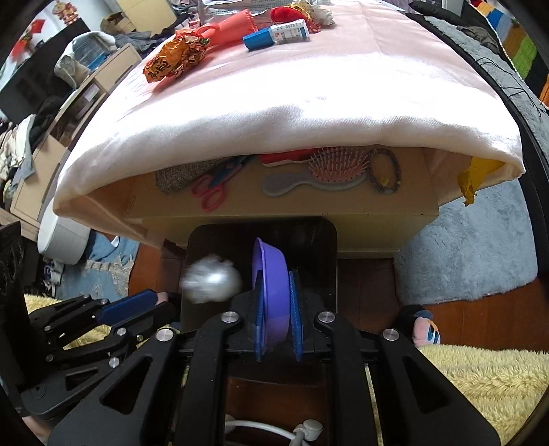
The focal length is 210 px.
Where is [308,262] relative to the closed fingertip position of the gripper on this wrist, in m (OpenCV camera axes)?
(0.037, 0.004, 0.095)

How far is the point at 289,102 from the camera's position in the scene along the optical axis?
9.7 centimetres

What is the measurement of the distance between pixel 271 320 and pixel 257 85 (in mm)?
129

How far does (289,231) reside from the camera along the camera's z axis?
0.245 metres

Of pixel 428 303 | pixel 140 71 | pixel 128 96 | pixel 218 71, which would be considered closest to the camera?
pixel 218 71

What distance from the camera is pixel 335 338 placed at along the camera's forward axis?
66 mm

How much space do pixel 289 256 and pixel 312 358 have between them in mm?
171

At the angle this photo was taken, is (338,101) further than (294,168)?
No

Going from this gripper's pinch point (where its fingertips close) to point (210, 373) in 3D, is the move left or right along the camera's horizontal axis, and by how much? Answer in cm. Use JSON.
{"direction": "left", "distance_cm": 2.0}

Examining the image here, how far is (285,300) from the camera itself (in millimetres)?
99

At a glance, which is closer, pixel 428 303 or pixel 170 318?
pixel 170 318

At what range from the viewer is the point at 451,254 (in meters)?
0.356

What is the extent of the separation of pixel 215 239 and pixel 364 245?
0.247 meters

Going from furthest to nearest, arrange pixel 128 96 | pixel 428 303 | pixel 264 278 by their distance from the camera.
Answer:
pixel 428 303, pixel 128 96, pixel 264 278

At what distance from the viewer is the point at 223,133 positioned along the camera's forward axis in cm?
11.1

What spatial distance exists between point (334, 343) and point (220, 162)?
25.5 centimetres

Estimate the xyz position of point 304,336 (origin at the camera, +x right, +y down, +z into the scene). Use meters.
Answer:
(0.011, 0.041, 0.071)

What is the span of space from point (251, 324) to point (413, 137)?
0.115m

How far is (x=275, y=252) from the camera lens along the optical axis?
11.6cm

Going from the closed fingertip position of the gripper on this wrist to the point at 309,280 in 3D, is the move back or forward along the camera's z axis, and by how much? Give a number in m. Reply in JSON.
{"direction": "forward", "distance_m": 0.088}

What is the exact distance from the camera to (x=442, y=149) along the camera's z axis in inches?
3.20

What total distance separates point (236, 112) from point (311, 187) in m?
0.157

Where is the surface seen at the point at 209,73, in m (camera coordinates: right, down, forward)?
(-0.053, -0.126, 0.135)

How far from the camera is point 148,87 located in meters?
0.175

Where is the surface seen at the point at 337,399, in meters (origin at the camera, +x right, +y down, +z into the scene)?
(0.017, 0.047, 0.040)

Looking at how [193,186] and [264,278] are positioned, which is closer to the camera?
[264,278]

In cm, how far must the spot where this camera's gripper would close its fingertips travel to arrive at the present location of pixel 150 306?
11.5
